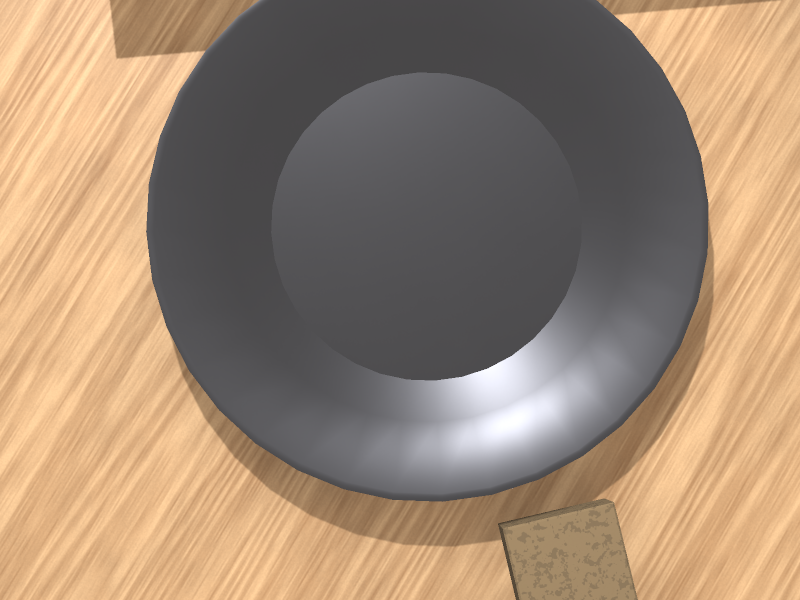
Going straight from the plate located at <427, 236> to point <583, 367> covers 8.2 centimetres.
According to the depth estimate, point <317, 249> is 55.0 centimetres from the camera.
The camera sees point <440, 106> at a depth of 55.5 centimetres.
